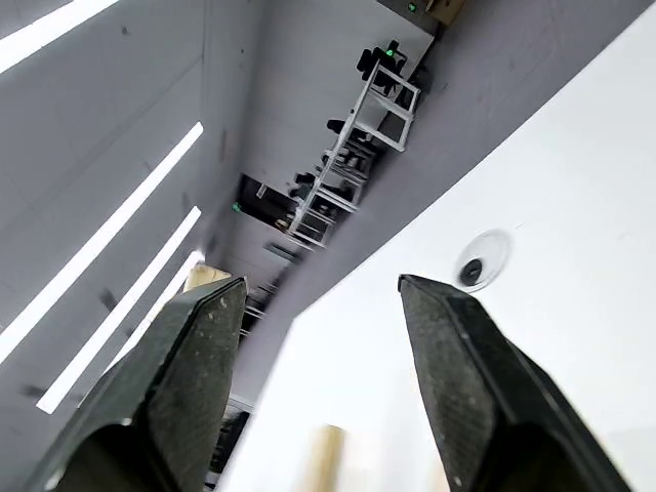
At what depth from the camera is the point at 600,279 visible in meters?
0.171

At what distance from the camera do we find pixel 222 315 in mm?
82

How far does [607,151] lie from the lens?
0.666ft

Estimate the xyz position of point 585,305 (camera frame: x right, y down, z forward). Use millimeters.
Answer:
(143, 22, 171)

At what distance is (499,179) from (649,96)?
0.385 feet

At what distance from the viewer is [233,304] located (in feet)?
0.297

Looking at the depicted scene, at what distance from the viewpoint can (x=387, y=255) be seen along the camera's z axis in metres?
0.474

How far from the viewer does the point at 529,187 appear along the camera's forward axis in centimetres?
25.6

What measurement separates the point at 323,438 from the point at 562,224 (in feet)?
0.987

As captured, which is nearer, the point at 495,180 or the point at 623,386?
the point at 623,386

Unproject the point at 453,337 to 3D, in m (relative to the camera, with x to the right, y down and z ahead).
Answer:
(0.026, 0.015, 0.064)

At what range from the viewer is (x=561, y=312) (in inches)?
7.20

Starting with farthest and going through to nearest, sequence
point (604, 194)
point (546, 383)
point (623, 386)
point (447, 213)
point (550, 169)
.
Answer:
1. point (447, 213)
2. point (550, 169)
3. point (604, 194)
4. point (623, 386)
5. point (546, 383)

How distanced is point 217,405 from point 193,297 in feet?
0.090

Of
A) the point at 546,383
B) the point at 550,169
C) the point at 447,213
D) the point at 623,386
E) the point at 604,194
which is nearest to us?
the point at 546,383

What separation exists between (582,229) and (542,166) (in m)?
0.082

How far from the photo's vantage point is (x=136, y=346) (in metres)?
0.061

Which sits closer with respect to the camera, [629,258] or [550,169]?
[629,258]

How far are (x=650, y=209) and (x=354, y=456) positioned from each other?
292 millimetres

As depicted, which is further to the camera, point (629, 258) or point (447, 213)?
point (447, 213)

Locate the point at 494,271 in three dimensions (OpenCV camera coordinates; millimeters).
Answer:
(135, 5, 249)

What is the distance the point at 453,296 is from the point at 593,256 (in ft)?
0.545

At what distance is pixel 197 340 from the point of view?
0.067m
